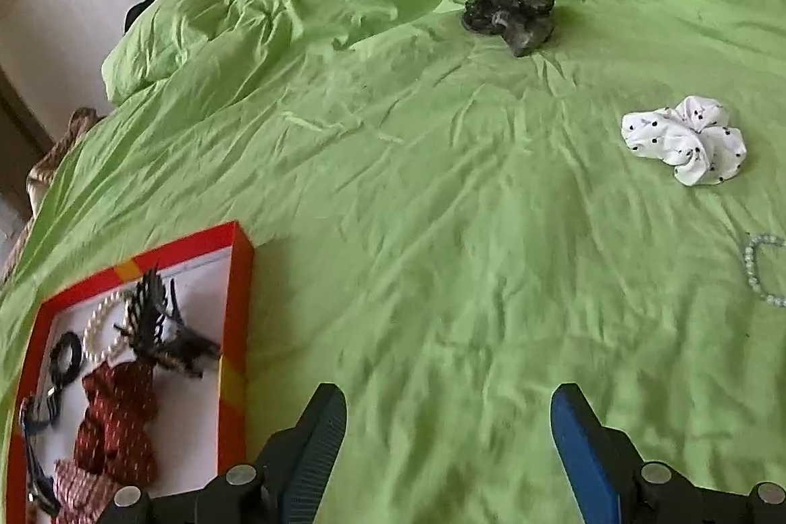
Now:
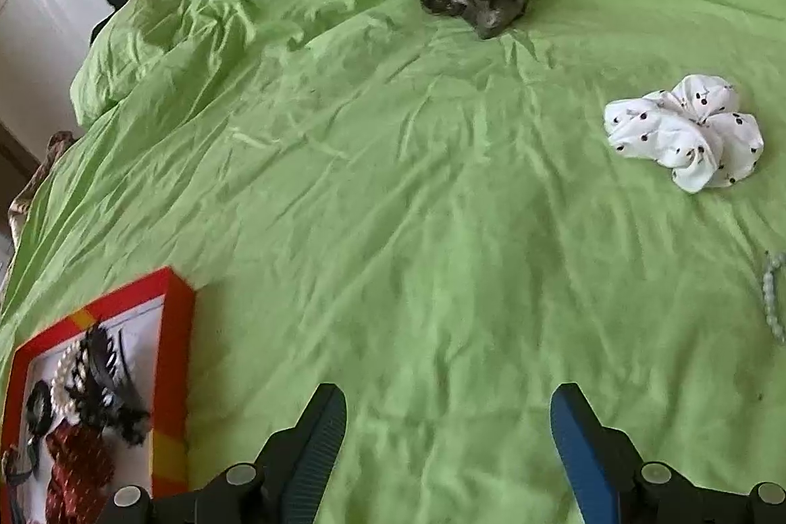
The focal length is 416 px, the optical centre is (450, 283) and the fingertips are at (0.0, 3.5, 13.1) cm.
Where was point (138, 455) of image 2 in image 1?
[190, 392]
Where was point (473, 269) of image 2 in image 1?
[523, 230]
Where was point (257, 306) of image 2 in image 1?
[323, 258]
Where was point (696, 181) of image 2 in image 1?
[692, 175]
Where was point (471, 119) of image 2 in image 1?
[512, 120]
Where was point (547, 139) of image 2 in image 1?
[575, 140]
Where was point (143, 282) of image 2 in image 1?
[203, 235]
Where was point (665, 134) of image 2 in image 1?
[670, 139]
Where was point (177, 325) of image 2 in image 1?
[242, 272]
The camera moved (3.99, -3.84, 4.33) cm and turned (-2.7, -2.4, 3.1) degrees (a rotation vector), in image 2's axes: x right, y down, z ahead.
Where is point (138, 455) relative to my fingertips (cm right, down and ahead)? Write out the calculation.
Match in image 1: (190, 392)
Lens distortion: too large to triangulate
Depth by eye ≈ 18.3 cm
Right of the camera ≈ -19.0 cm
Down from the camera ≈ 10.4 cm
Offset = (right, down, depth) − fingertips = (-19.0, 10.4, 18.3) − (0.0, 3.5, 13.1) = (-19.0, 6.9, 5.2) cm
Is that point where the fingertips would close? no
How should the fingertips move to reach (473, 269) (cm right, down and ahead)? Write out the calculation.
Match in image 1: (523, 230)
Lens distortion: small
Without the rotation = (523, 230) rotated by (2.7, 2.4, -3.1) degrees = (538, 205)
Parallax in x = 538 − 473 = 65 px
Pixels from centre = 538 − 450 = 88 px
Depth = (focal length × move right − pixels from centre × move ahead) ÷ parallax = (416 × 3.99 − 88 × 4.33) ÷ 65 = (1659.84 − 381.04) ÷ 65 = 1278.8 ÷ 65 = 19.7 cm
Right of the camera = (x − centre x) × depth ÷ focal length = (473 − 450) × 19.7 ÷ 416 = 1.1 cm
Down from the camera = (y − centre y) × depth ÷ focal length = (269 − 283) × 19.7 ÷ 416 = -0.7 cm
Offset = (right, down, depth) − fingertips = (1.1, -0.7, 19.7) − (0.0, 3.5, 13.1) = (1.1, -4.2, 6.6) cm
Is that point where the fingertips would close? no
